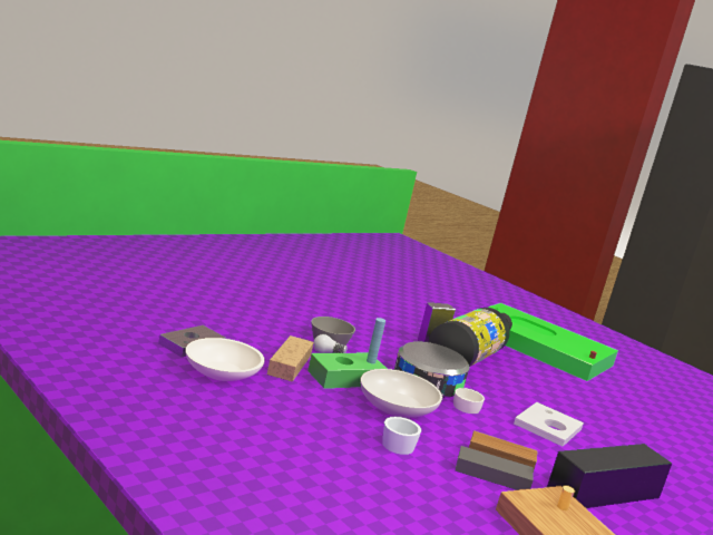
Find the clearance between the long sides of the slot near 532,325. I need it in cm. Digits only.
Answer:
4.0
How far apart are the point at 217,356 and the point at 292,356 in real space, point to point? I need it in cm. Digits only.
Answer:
8.2
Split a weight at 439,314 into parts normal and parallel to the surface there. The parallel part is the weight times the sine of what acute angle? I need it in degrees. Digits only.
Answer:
89
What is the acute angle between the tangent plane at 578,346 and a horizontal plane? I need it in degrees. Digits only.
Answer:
0
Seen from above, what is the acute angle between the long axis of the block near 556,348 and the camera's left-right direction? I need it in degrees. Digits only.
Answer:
37
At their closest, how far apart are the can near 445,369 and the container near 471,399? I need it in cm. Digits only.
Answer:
0.4
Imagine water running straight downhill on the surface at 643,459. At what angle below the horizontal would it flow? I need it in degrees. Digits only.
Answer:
1
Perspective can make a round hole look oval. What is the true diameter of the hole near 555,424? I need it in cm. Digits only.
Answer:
2.6
